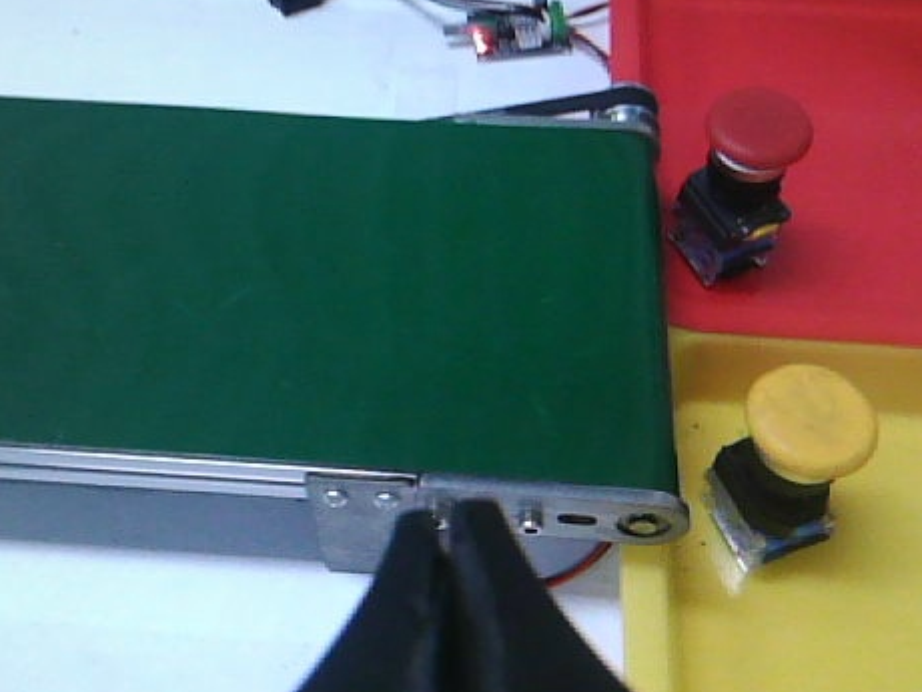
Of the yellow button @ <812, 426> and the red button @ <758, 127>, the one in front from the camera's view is the yellow button.
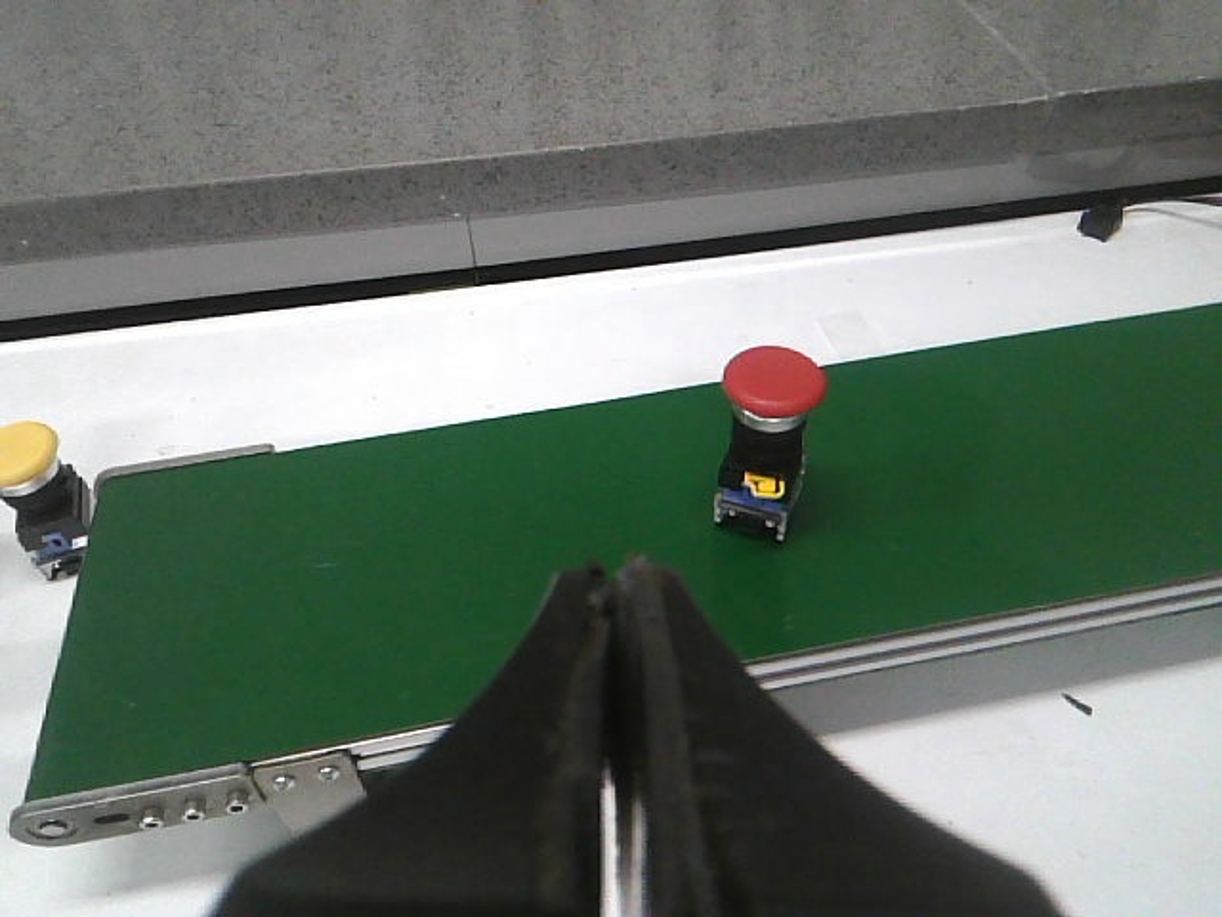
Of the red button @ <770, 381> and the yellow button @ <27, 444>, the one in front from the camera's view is the red button.
